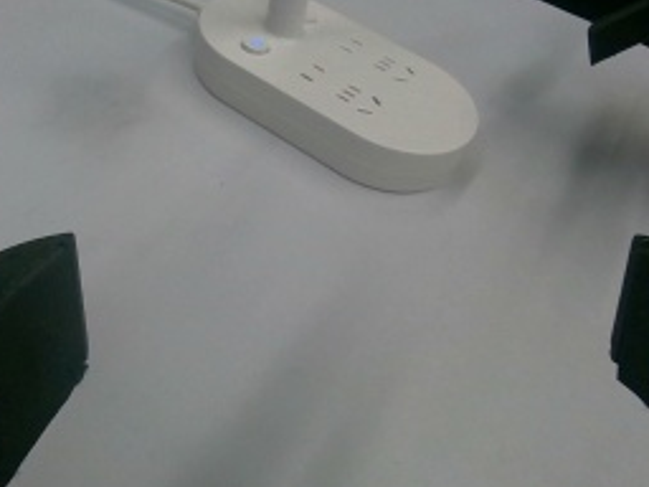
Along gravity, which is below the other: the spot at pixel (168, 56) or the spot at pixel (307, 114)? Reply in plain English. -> It's the spot at pixel (168, 56).
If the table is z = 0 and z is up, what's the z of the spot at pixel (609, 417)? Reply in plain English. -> It's 0.0 centimetres up.
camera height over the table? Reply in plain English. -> The camera is at 20.7 centimetres.
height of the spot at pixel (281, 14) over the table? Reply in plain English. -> It's 4.6 centimetres up.
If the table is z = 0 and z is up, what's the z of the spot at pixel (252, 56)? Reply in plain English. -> It's 3.0 centimetres up.
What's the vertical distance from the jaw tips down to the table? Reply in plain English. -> I'd estimate 12.0 centimetres.
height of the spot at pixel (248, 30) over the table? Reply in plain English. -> It's 3.0 centimetres up.
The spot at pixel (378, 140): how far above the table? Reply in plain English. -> Its height is 3.1 centimetres.
